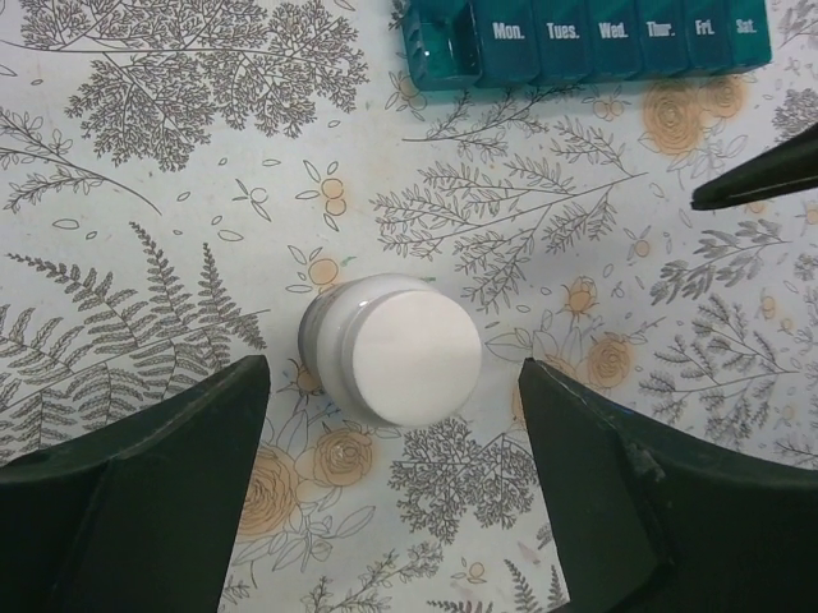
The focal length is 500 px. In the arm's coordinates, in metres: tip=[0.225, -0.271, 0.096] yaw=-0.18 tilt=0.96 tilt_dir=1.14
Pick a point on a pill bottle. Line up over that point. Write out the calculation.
Pill bottle: at (399, 348)
Where the gripper would land: (394, 371)
Gap right in the image ≈ -0.002 m
Gap up in the image ≈ 0.008 m
Image right, in the arm's axes = (cos(yaw), sin(yaw)) = (cos(-0.18), sin(-0.18)) = (0.984, -0.179)
Image up, in the arm's axes = (-sin(yaw), cos(yaw)) = (0.179, 0.984)
Move = gap right · image right + gap up · image up = -0.002 · (0.984, -0.179) + 0.008 · (0.179, 0.984) = (-0.001, 0.008) m
Goal = tip + move = (0.225, -0.271) + (-0.001, 0.008) = (0.224, -0.263) m
Distance to move = √((-0.001)² + 0.008²) = 0.008 m
Lined up to begin with (within 0.02 m)? 0.008 < 0.02, so yes
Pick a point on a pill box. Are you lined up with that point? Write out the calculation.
Pill box: at (601, 36)
Where the gripper would land: (394, 371)
Gap right in the image ≈ 0.116 m
Gap up in the image ≈ 0.151 m
Image right, in the arm's axes = (cos(yaw), sin(yaw)) = (cos(-0.18), sin(-0.18)) = (0.984, -0.179)
Image up, in the arm's axes = (-sin(yaw), cos(yaw)) = (0.179, 0.984)
Move = gap right · image right + gap up · image up = 0.116 · (0.984, -0.179) + 0.151 · (0.179, 0.984) = (0.141, 0.128) m
Goal = tip + move = (0.225, -0.271) + (0.141, 0.128) = (0.366, -0.143) m
Distance to move = √(0.141² + 0.128²) = 0.190 m
Lined up (within 0.02 m)? 0.190 ≥ 0.02, so no
